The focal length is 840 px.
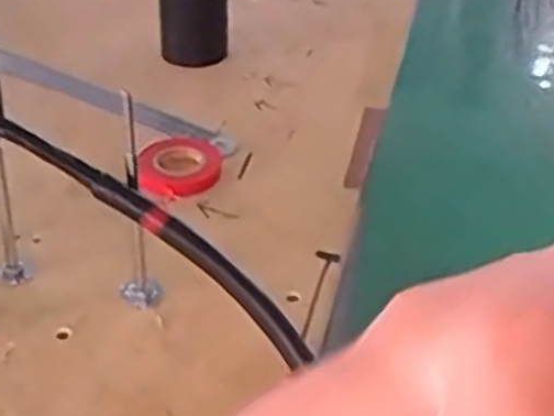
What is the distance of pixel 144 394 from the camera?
421 millimetres

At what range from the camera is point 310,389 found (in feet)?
0.588

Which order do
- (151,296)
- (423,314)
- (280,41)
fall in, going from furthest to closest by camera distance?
(280,41) → (151,296) → (423,314)

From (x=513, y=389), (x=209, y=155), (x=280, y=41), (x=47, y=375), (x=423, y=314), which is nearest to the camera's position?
(x=513, y=389)

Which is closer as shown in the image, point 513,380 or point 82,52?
point 513,380

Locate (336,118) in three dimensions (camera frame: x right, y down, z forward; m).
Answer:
(0.046, -0.070, 0.660)

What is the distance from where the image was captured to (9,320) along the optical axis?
45.2cm

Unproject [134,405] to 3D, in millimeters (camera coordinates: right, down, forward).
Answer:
(-71, 98, 414)

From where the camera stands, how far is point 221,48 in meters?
0.733

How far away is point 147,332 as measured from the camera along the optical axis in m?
0.455

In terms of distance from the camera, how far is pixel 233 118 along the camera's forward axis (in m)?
0.656

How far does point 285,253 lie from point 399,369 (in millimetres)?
335

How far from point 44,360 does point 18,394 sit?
0.084ft

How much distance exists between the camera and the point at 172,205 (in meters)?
0.551

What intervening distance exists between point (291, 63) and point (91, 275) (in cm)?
32.5

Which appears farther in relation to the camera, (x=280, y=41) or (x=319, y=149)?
(x=280, y=41)

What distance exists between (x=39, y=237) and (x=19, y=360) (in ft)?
0.373

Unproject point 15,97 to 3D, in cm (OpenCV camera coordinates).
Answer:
(-19.7, -8.4, 61.4)

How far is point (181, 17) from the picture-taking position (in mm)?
715

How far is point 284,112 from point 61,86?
0.597ft

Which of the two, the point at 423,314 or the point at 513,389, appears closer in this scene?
the point at 513,389

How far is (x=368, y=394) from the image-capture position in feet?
0.578

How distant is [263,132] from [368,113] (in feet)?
0.298
